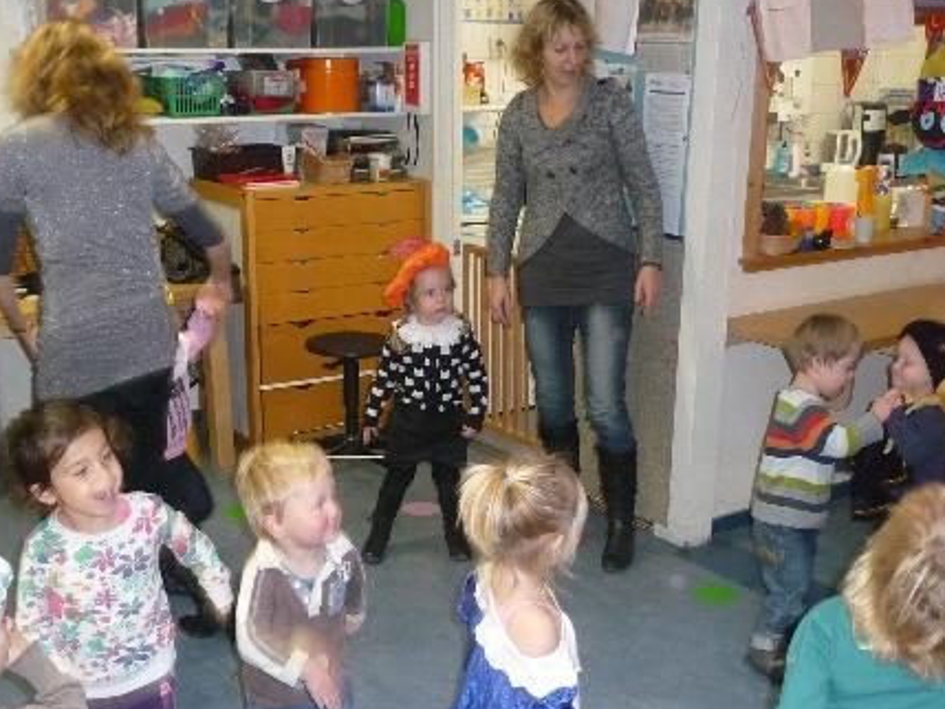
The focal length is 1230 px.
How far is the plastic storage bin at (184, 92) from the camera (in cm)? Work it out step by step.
Edges: (144, 92), (226, 92)
True span: about 31.6 cm
Span in pixels = 226 - 144 = 82 px
Depth = focal length * true span / span in pixels = 1230 * 31.6 / 82 = 474.0 cm
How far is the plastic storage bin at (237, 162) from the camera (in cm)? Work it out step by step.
Edges: (192, 164), (282, 160)
True span: about 36.3 cm
Span in pixels = sqrt((282 - 192)^2 + (164 - 160)^2) = 90 px
Depth = focal length * true span / span in pixels = 1230 * 36.3 / 90 = 496.1 cm
